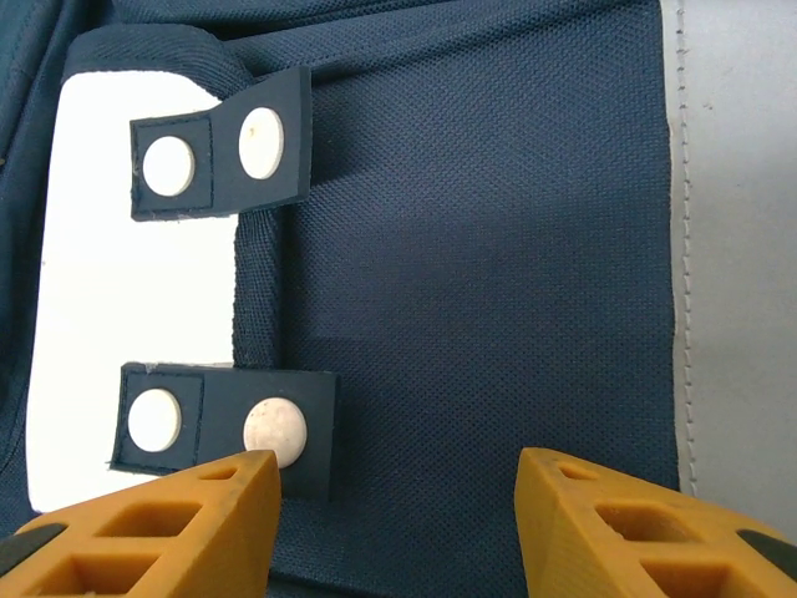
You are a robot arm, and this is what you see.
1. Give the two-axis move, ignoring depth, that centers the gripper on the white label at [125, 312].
Left 6.9 centimeters, up 1.4 centimeters.
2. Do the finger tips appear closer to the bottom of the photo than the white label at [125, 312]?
Yes.
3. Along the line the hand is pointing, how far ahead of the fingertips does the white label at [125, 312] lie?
3.8 centimeters.
